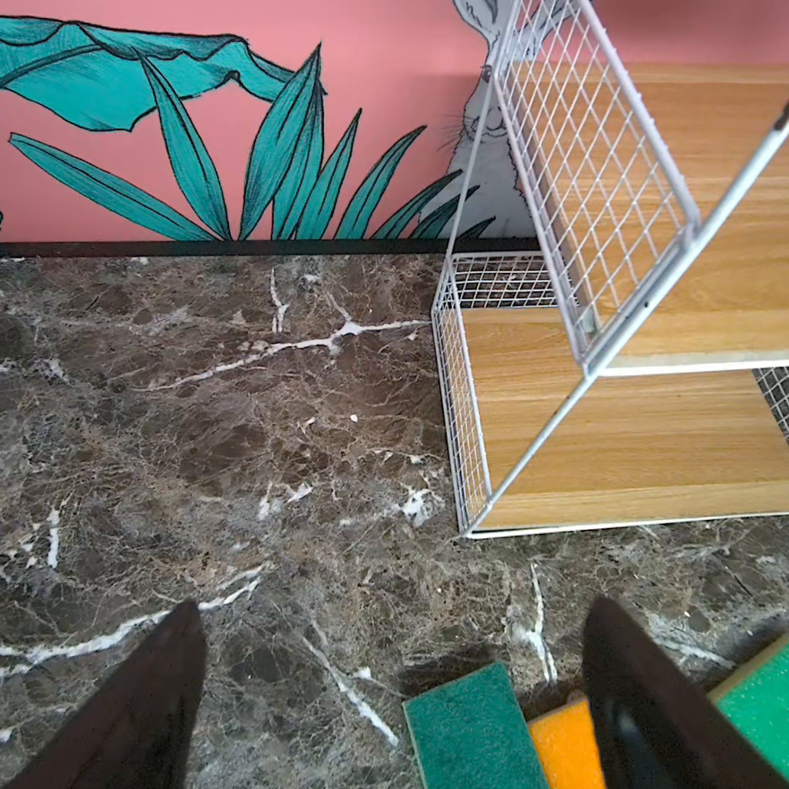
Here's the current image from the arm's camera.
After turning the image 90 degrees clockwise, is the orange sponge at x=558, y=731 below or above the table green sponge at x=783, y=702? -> above
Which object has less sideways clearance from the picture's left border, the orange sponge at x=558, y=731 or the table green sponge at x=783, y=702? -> the orange sponge
